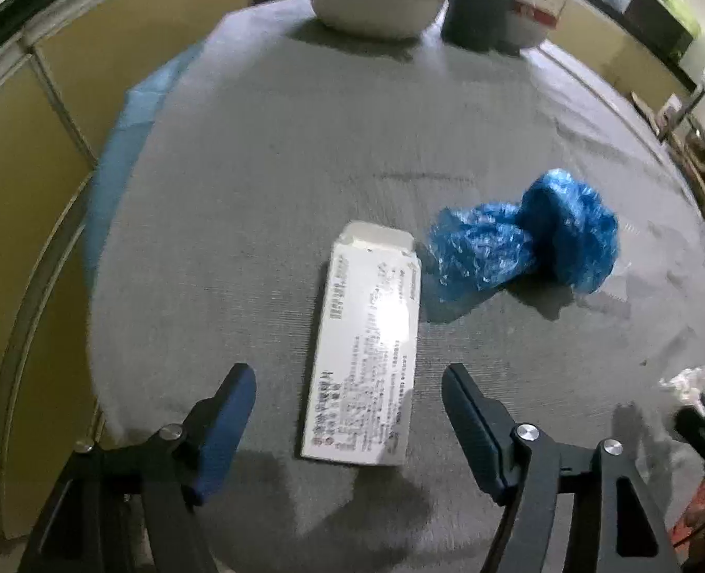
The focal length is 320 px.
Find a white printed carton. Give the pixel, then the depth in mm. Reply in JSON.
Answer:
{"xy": [366, 350], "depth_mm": 143}

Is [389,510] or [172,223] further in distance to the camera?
[172,223]

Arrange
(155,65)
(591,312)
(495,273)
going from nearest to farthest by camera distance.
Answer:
(495,273), (591,312), (155,65)

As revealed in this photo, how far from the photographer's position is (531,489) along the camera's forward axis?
5.3 centimetres

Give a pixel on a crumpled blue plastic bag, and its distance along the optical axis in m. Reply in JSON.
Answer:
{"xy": [524, 246], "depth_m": 0.164}

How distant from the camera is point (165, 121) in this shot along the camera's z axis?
19.7cm

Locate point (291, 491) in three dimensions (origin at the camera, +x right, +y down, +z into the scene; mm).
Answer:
(-29, 97, 127)

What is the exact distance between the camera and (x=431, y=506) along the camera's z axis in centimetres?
13.2

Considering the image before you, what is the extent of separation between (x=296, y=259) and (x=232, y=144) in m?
0.102

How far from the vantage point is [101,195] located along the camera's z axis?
0.561ft

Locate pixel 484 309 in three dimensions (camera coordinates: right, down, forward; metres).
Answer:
(0.077, 0.013, 0.176)

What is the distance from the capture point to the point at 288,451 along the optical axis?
0.442 feet

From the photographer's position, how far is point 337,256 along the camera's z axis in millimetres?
155

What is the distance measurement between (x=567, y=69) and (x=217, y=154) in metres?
0.590

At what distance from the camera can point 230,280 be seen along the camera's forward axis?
161 mm

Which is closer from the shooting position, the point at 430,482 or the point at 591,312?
the point at 430,482

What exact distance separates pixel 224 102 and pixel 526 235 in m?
0.238

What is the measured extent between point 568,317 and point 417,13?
0.332m

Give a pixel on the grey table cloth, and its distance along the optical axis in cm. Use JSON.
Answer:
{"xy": [295, 162], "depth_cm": 19.6}

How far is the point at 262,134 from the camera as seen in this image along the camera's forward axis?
202mm
